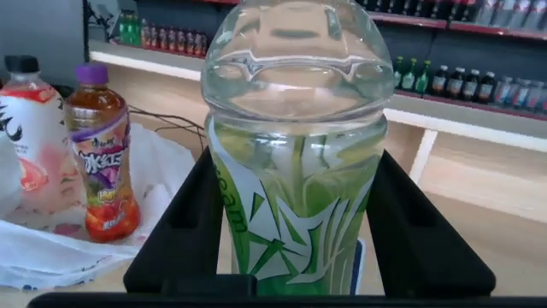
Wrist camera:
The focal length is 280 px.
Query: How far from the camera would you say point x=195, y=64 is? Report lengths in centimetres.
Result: 60.0 centimetres
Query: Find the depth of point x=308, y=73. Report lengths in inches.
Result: 3.2 inches
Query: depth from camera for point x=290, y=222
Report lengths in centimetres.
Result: 9.2 centimetres
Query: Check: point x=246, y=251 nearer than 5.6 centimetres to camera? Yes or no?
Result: No
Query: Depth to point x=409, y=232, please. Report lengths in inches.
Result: 3.1 inches
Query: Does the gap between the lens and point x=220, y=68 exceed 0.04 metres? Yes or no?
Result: Yes
